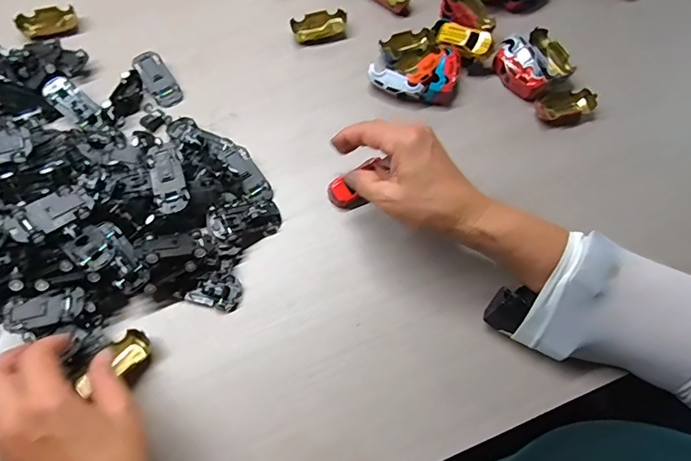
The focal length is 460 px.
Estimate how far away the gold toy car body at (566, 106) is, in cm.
49.1
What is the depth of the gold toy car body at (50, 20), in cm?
52.3
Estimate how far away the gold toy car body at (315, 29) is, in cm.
53.1
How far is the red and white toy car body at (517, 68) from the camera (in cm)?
50.1
